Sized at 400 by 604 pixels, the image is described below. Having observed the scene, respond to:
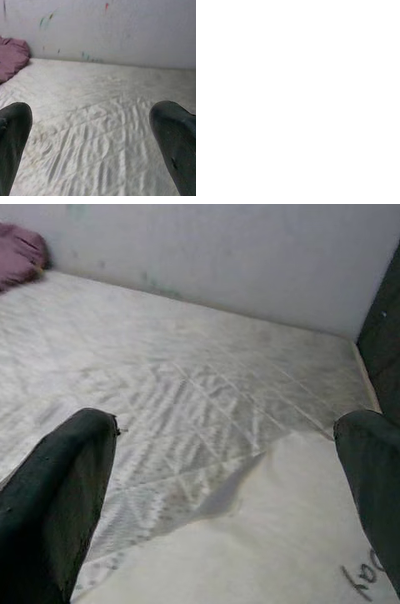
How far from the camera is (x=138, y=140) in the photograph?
2.273 ft

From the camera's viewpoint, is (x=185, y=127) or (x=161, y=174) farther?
(x=161, y=174)

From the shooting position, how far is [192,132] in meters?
0.07

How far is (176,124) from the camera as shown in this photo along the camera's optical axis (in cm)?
7.9

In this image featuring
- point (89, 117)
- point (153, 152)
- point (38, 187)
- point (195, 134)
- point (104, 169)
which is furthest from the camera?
point (89, 117)

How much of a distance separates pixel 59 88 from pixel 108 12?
2.011ft

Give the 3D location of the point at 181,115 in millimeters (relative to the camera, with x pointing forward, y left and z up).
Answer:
(80, -33, -7)

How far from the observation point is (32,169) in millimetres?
543

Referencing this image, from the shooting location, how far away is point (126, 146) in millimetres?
663

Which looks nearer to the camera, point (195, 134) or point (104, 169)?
point (195, 134)

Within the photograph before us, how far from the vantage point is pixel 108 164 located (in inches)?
23.02

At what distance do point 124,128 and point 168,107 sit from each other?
0.67 m

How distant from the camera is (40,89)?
96.9cm

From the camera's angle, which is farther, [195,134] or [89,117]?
[89,117]

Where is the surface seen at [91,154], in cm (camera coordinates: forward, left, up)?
(61.4, 2.2, -18.2)

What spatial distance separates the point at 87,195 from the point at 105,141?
0.712 feet

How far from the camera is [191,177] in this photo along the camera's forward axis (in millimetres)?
71

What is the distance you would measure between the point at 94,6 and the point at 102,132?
882 mm

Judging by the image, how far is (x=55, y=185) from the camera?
504 mm

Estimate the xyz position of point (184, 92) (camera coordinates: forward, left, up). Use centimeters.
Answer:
(104.7, -44.5, 2.9)

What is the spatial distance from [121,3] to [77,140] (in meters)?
0.94

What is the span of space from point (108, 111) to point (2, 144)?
0.79 metres

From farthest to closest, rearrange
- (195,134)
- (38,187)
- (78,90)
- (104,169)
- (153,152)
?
(78,90)
(153,152)
(104,169)
(38,187)
(195,134)
